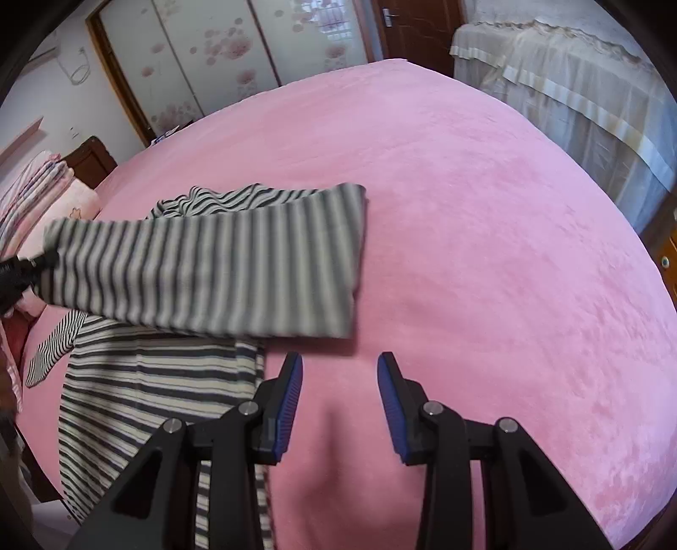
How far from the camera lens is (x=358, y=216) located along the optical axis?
0.229 metres

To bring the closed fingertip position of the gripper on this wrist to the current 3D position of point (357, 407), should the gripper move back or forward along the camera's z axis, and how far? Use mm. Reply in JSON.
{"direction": "forward", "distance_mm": 28}

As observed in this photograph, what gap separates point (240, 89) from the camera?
1.493 meters

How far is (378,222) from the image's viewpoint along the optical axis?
235 millimetres

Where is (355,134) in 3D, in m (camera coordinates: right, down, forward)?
(0.027, -0.257, 0.372)

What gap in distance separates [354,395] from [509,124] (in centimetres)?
49.7

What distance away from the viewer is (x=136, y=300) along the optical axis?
193mm

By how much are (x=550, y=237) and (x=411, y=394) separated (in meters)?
0.218

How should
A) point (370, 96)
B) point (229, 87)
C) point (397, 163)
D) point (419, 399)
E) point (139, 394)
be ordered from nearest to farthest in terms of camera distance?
1. point (419, 399)
2. point (139, 394)
3. point (397, 163)
4. point (370, 96)
5. point (229, 87)

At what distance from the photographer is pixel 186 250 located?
0.704 feet

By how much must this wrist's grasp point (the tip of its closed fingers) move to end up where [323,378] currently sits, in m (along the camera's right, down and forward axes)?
(-0.012, 0.026, 0.044)

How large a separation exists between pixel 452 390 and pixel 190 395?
0.656 feet

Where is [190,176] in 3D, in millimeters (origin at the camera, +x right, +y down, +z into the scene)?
(-345, -263, 487)

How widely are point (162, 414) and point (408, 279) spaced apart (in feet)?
0.797

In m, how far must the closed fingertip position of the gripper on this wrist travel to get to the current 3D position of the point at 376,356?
0.050

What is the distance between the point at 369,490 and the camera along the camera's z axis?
123 mm

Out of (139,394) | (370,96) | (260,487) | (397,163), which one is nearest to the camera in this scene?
(260,487)

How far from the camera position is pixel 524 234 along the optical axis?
18.9cm

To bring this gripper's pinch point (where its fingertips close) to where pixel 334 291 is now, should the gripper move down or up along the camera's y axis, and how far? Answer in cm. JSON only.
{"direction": "up", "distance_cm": 3.5}

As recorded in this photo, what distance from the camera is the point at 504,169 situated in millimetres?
249

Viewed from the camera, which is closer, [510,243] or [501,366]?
[501,366]

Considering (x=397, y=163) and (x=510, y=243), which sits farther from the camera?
(x=397, y=163)

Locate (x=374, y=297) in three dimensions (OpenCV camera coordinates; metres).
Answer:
(0.027, 0.006, 0.193)

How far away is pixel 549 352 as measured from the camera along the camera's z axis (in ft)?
0.437

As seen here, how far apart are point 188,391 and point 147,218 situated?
383 millimetres

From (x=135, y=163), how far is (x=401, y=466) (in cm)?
185.7

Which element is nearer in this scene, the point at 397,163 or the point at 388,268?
the point at 388,268
